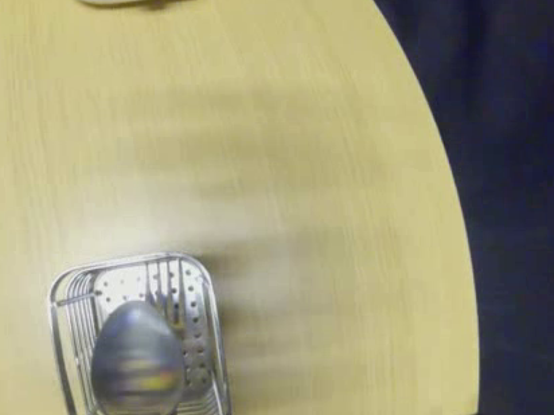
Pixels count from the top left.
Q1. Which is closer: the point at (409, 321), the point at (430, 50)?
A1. the point at (409, 321)

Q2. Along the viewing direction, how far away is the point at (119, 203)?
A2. 278 millimetres

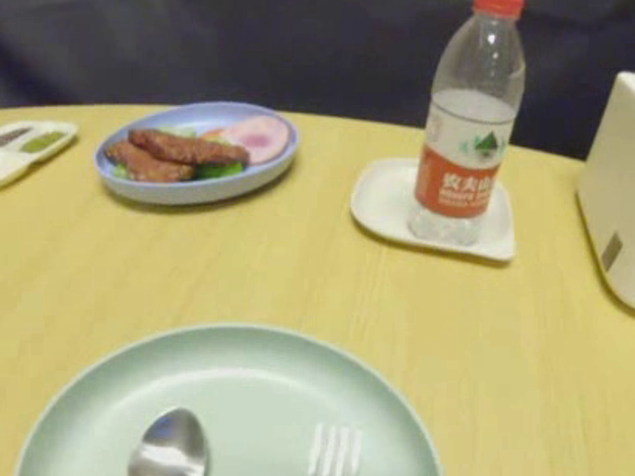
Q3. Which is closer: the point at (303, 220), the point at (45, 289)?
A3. the point at (45, 289)

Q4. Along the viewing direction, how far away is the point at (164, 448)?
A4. 214 millimetres

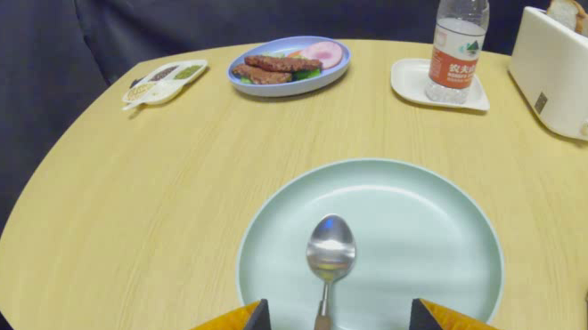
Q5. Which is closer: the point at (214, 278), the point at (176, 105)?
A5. the point at (214, 278)

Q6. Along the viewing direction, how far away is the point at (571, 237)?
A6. 172 millimetres

